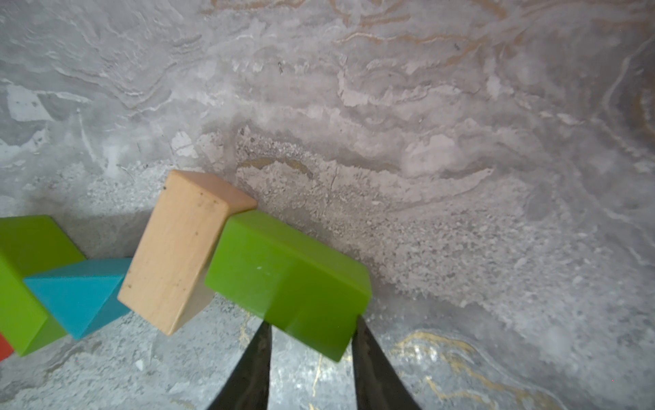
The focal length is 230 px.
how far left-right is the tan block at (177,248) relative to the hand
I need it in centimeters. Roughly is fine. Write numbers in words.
six centimetres left
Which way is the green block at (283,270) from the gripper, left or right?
left
